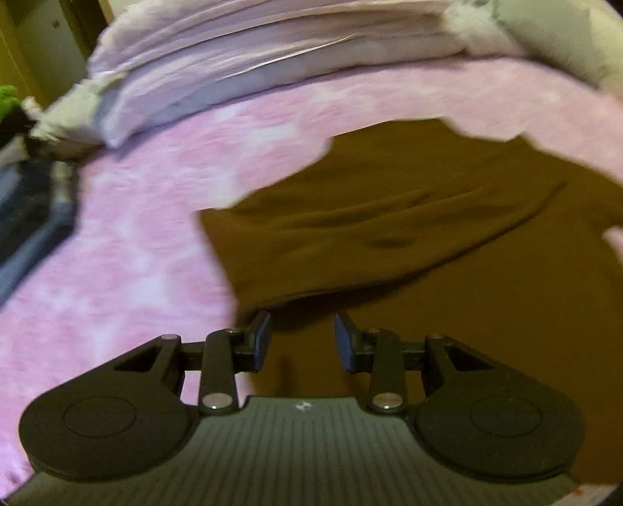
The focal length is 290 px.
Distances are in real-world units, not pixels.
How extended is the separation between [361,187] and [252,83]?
0.332 meters

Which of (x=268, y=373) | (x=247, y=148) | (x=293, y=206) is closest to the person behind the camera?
(x=268, y=373)

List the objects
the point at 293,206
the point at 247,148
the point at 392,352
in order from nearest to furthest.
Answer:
the point at 392,352 → the point at 293,206 → the point at 247,148

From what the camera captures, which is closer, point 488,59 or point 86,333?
point 86,333

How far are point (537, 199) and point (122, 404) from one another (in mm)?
356

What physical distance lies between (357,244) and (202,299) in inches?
5.64

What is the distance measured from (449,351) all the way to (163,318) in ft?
0.780

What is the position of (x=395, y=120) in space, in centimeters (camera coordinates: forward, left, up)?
(35.6, -12.6, 17.1)

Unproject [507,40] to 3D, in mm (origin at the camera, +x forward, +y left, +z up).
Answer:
(451, -518, 521)

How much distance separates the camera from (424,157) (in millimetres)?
303

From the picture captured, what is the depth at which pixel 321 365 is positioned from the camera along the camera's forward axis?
185mm

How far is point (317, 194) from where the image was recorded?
0.289 m

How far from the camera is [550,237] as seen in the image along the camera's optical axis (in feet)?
0.672

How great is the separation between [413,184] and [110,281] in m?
0.347

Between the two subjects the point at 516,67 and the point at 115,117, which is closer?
the point at 115,117

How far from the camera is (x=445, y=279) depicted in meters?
0.209

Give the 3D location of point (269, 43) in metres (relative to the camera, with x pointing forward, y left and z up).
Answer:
(0.421, 0.058, 0.358)

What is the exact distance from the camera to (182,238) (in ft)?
0.984

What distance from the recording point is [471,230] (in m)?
0.229

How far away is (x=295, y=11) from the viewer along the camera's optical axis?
384 mm

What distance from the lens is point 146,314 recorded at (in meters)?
0.247

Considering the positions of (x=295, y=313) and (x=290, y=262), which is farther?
(x=290, y=262)

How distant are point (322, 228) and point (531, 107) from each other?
48.3cm
